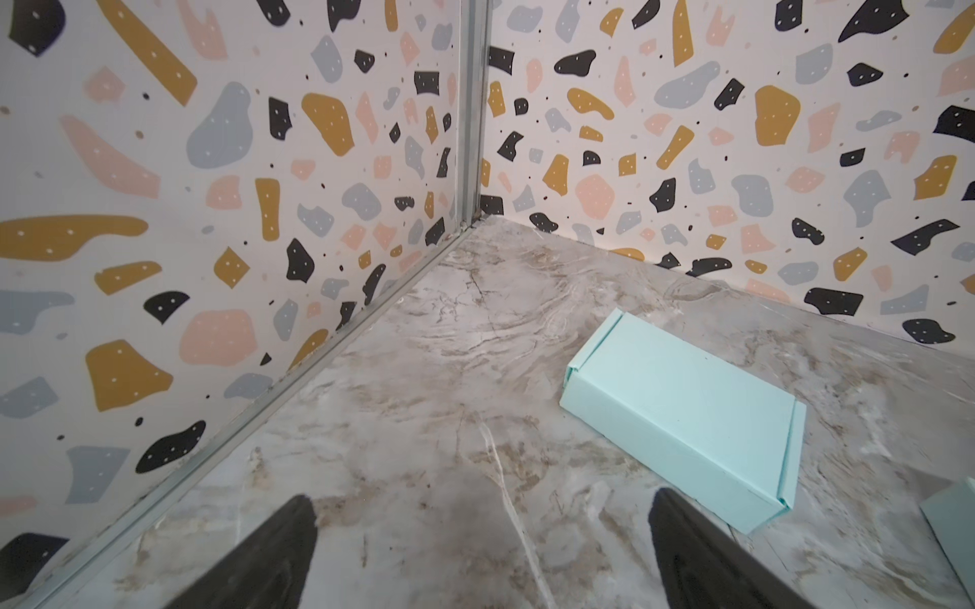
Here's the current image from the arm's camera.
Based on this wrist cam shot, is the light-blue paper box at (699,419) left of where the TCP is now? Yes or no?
No.
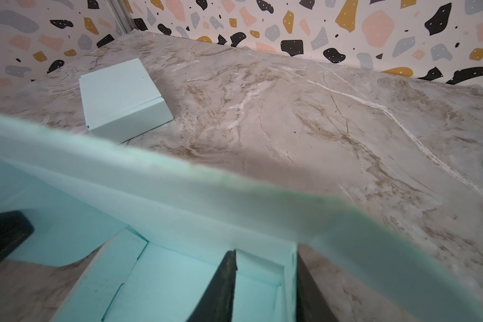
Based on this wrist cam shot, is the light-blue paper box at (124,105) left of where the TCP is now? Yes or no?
Yes.
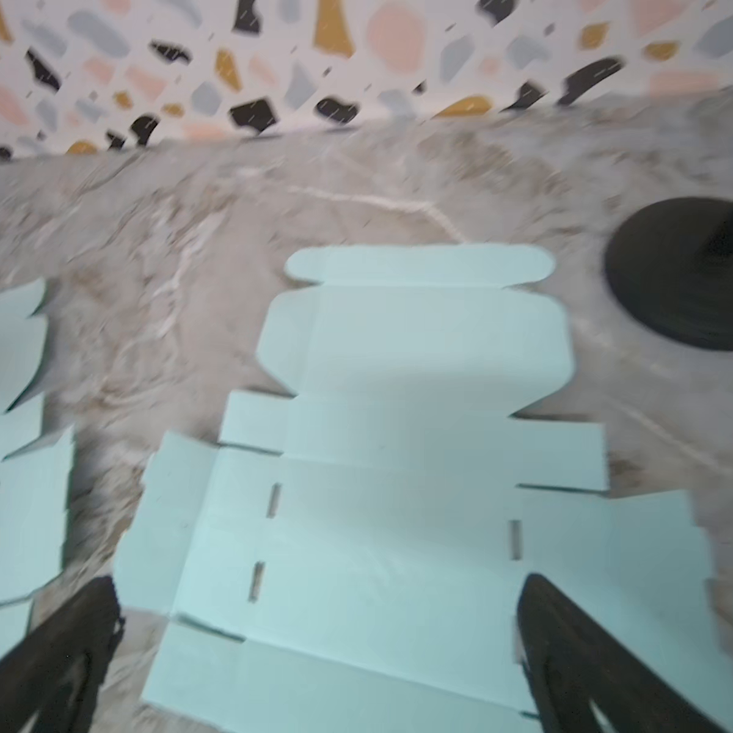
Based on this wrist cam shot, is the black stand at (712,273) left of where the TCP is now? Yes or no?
No.
